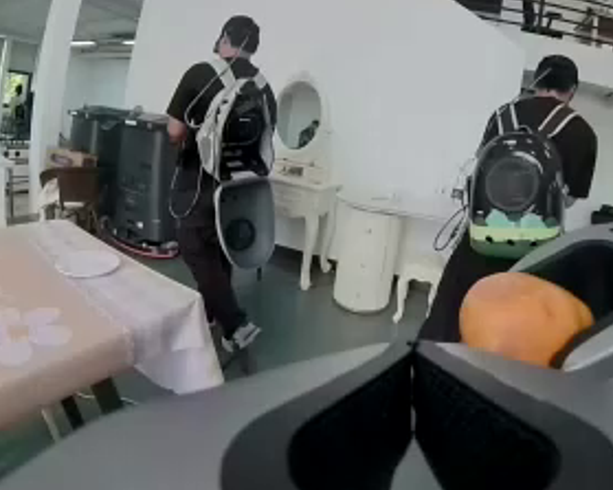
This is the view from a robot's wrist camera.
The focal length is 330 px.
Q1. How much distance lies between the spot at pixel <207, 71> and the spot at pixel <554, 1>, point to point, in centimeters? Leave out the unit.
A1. 434.0

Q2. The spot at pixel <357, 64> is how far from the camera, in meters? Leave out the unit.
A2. 2.376

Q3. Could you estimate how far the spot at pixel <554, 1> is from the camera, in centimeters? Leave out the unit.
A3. 264.9

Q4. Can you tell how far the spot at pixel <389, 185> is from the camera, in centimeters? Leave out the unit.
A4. 249.0

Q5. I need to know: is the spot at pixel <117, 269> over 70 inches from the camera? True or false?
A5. False.

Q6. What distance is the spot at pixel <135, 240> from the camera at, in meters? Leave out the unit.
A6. 2.695

